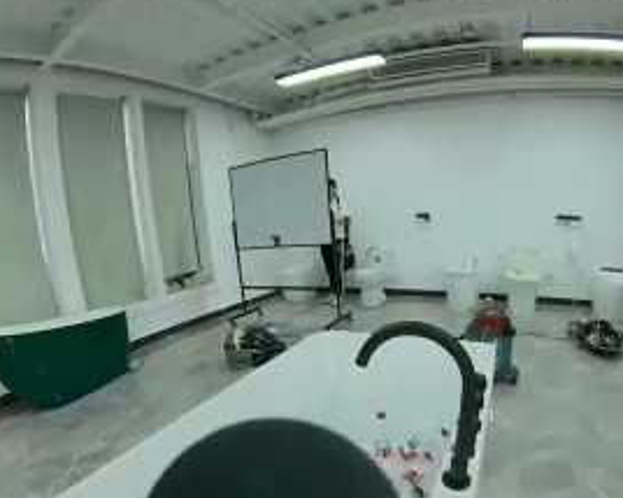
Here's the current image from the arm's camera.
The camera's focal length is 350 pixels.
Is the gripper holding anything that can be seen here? Nothing that can be seen.
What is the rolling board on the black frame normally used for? It is normally used for writing or drawing on with markers so that others can see.
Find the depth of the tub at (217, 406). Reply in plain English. 3.1ft from the camera.
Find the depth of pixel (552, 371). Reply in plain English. About 6.9ft.
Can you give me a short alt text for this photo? A white-walled room with bathtubs, a row of toilets along the far wall, and a person standing partly behind a whiteboard.
